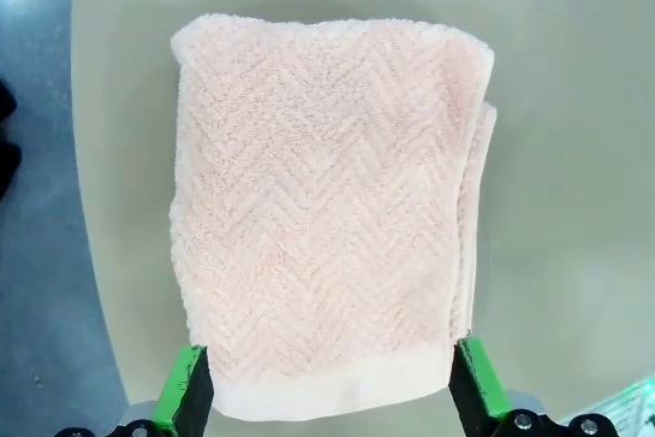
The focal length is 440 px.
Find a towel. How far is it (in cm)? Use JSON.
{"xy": [328, 206], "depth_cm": 24.9}
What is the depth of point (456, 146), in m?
0.25
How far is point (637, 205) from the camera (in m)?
0.41
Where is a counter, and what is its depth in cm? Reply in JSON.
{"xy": [599, 176], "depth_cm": 38.3}
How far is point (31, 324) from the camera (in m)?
1.10
